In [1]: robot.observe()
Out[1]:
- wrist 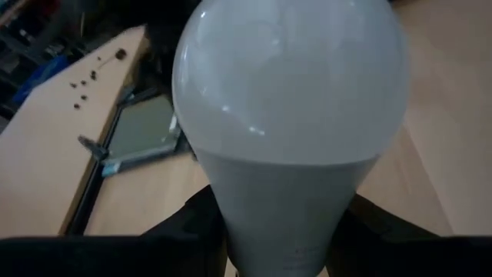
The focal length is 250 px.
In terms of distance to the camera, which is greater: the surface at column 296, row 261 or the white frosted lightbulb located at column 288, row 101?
Probably the surface at column 296, row 261.
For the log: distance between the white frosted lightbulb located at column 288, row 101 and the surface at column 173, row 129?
They're about 36.5 cm apart.
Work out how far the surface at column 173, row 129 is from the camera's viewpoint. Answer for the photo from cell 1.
Around 39.6 cm.
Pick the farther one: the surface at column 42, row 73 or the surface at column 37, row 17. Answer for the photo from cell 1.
Looks like the surface at column 37, row 17.
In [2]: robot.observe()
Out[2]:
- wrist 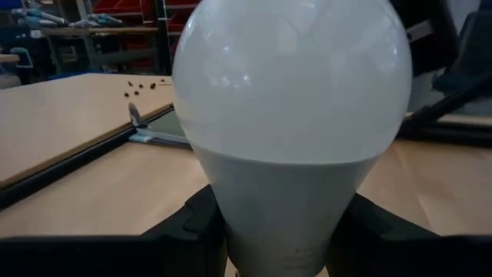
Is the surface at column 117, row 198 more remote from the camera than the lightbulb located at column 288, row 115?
Yep.
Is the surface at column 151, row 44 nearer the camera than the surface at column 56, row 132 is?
Nope.
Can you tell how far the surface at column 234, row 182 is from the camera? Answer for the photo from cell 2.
About 6.1 cm.
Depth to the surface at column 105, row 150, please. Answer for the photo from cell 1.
Its depth is about 45.8 cm.
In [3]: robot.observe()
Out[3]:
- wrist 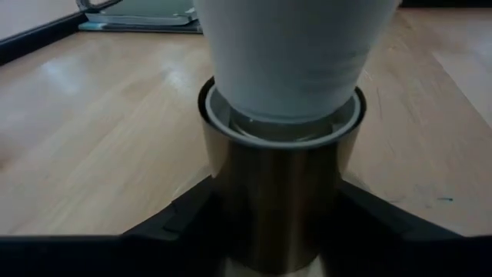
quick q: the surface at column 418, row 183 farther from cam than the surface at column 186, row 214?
Yep.
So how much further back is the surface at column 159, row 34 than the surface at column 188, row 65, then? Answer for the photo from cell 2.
Something like 341.6 cm.
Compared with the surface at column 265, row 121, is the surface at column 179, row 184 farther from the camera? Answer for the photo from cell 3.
Yep.
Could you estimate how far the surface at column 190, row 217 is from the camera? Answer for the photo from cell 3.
Maybe 6.6 cm.
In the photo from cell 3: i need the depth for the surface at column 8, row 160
Roughly 16.1 cm.
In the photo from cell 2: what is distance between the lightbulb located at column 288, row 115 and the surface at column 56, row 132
roughly 60.6 cm
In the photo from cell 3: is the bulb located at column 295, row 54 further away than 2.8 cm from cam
Yep.
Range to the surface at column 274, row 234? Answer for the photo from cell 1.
Around 6.8 cm.
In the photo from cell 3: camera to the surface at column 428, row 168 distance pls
About 14.3 cm.
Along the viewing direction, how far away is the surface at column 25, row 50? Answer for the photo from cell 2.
Looks like 294.2 cm.
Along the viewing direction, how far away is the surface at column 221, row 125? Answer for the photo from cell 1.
I'd estimate 5.8 cm.
